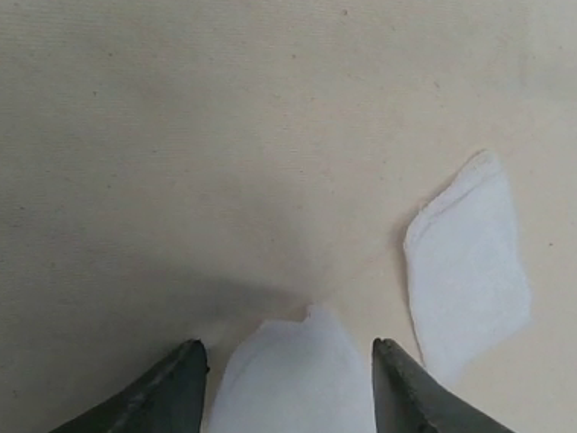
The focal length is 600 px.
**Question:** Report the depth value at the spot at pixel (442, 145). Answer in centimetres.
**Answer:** Approximately 17.3 centimetres.

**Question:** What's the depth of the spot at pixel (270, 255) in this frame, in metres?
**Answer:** Around 0.152 metres.

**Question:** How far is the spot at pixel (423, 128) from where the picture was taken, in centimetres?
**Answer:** Somewhere near 16.7 centimetres.

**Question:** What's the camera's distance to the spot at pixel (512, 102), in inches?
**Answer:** Close to 7.2 inches.

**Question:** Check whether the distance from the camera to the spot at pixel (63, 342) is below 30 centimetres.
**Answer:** yes

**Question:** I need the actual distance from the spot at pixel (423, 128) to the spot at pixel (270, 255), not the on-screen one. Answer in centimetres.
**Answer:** Looks like 5.7 centimetres.

